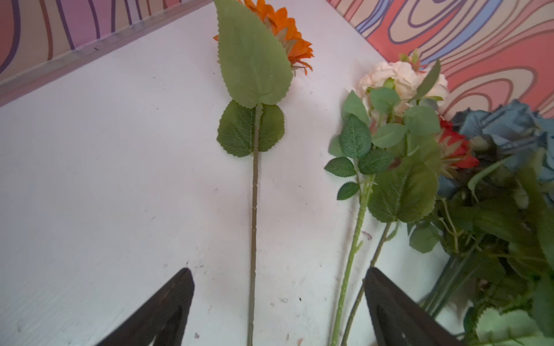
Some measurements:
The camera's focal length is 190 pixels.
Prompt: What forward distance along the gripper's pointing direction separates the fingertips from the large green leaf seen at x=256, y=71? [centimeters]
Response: 13.8cm.

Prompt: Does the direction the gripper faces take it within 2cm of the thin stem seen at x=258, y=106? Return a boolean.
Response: False

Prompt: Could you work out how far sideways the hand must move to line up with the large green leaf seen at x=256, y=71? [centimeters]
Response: Left: 1.8cm.

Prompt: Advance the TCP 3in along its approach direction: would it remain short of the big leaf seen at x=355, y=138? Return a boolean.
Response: True

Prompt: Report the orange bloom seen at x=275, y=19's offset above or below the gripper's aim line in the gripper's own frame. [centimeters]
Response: Up: 12.3cm.

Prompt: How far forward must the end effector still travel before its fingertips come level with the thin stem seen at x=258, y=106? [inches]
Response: 5.6in.

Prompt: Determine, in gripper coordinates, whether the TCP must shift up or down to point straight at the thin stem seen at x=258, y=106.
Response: Up.

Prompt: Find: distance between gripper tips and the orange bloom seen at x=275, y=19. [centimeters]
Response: 19.8cm.

